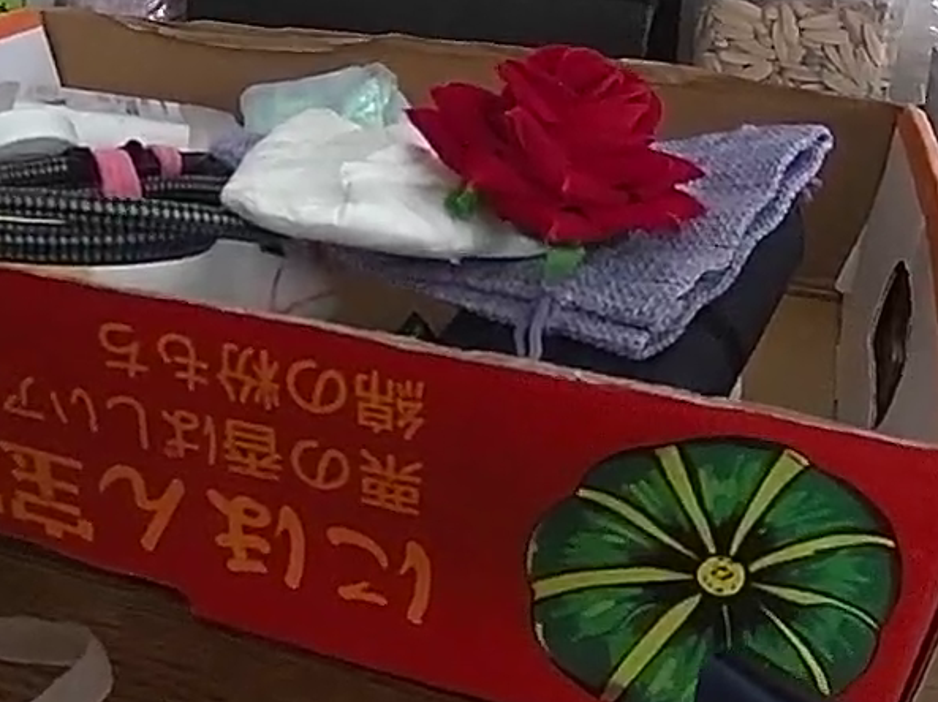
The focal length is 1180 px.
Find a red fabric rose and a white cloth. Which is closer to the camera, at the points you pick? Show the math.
Red fabric rose: at (555, 154), depth ~ 22.5 cm
White cloth: at (318, 182), depth ~ 24.8 cm
Compare the depths: 22.5 < 24.8
Closer to the camera: red fabric rose
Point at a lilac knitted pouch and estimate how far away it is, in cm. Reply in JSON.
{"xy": [635, 296], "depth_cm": 22.6}
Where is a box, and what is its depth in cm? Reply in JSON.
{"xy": [538, 538], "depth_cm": 18.3}
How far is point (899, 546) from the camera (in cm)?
15.8
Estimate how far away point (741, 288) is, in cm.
24.3
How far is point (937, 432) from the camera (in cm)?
17.6
